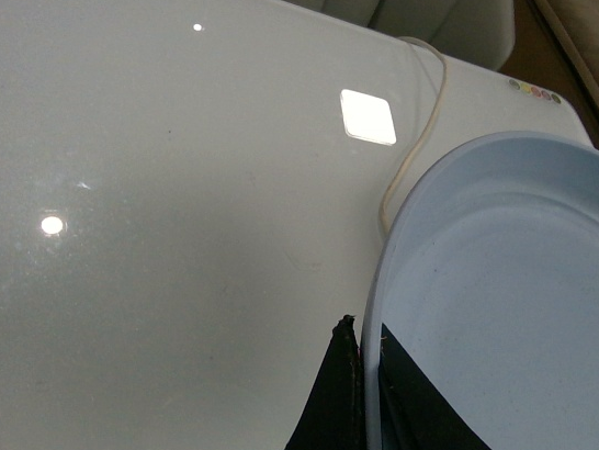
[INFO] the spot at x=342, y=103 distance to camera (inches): 21.8
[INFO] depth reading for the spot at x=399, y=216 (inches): 3.9
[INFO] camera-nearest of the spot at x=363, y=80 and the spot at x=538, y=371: spot at x=538, y=371
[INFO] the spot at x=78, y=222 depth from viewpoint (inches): 13.7
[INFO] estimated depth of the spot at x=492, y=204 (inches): 6.0
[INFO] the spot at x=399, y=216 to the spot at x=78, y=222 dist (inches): 12.5
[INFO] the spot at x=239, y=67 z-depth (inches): 20.2
